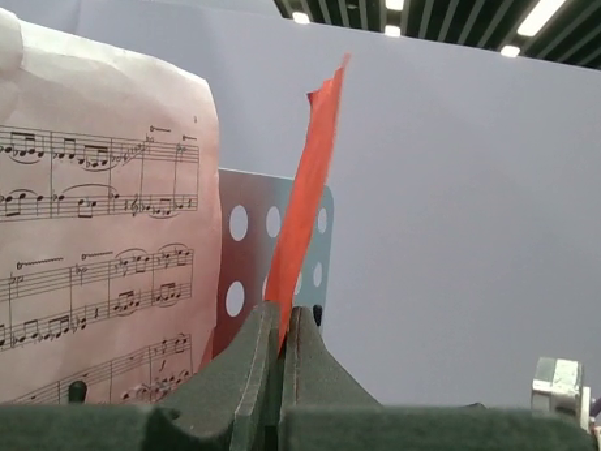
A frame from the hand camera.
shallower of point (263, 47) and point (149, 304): point (149, 304)
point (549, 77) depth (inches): 24
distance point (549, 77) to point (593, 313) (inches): 12
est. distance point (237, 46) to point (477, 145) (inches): 13
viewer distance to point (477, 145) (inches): 25
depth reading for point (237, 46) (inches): 27
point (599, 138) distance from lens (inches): 24
